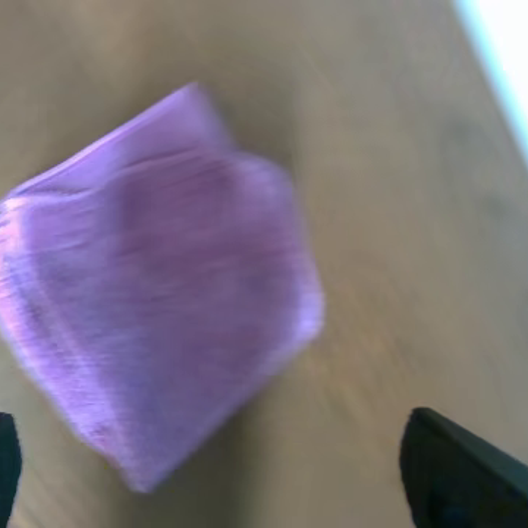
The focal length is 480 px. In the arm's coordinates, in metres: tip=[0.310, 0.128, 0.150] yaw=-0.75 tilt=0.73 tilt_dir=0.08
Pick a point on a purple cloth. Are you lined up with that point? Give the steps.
Purple cloth: pixel (137, 263)
Where the gripper would land if lowered vertically: (37, 351)
Offset right in the image ~ 0.045 m
Offset up in the image ~ 0.042 m
Image right, in the arm's axes = (cos(yaw), sin(yaw)) = (cos(-0.75), sin(-0.75)) = (0.732, -0.682)
Image up, in the arm's axes = (-sin(yaw), cos(yaw)) = (0.682, 0.732)
Move = offset right * image right + offset up * image up = 0.045 * (0.732, -0.682) + 0.042 * (0.682, 0.732) = (0.062, 0.000) m
Goal = tip + move = (0.310, 0.128) + (0.062, 0.000) = (0.372, 0.128) m
Distance to move = sqrt(0.062**2 + 0.000**2) = 0.062 m
Lined up (within 0.02 m)? 0.062 >= 0.02, so no
